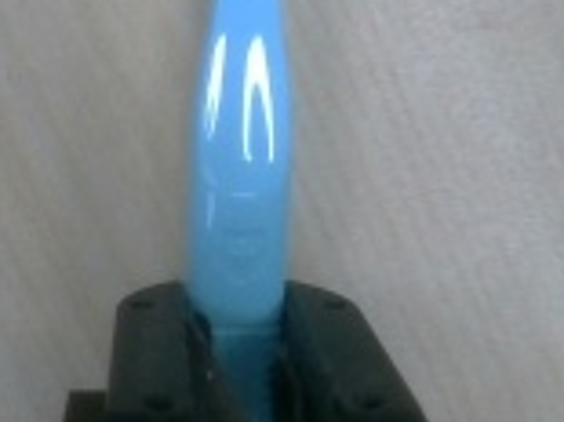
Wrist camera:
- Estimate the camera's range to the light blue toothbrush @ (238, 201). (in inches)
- 3.6 inches
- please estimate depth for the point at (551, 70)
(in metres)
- 0.119 metres
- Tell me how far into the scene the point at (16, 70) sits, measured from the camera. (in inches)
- 4.4 inches
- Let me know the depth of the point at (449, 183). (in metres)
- 0.120 metres
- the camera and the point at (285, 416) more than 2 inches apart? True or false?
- True
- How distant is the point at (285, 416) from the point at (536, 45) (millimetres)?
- 64 millimetres
